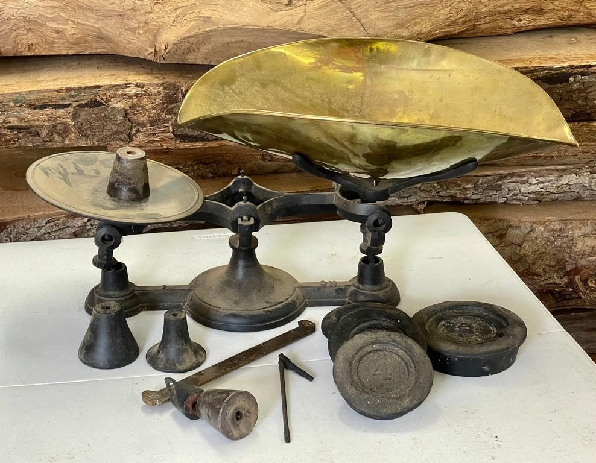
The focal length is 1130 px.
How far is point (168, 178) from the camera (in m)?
1.271
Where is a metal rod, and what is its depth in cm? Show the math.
Position in the image: (234, 362)
Edge pixels: (145, 402), (315, 326)
Apparent size = sqrt((315 - 145)**2 + (402 - 326)**2) = 186 px
True size ~ 19.3 cm
Depth = focal length * true size / apparent size = 1130 * 19.3 / 186 = 117.3 cm
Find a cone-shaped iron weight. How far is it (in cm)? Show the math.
Position in the image: (108, 339)
Edge pixels: (107, 368), (109, 301)
Apparent size = sqrt((109 - 107)**2 + (368 - 301)**2) = 67 px
True size ~ 7.0 cm
Depth = focal length * true size / apparent size = 1130 * 7.0 / 67 = 118.1 cm
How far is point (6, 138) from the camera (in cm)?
144.1
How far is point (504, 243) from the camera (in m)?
1.626
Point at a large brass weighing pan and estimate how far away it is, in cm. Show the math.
Position in the image: (374, 105)
Edge pixels: (187, 96), (564, 120)
Apparent size = sqrt((564 - 187)**2 + (120 - 96)**2) = 378 px
True size ~ 41.6 cm
Depth = focal length * true size / apparent size = 1130 * 41.6 / 378 = 124.4 cm
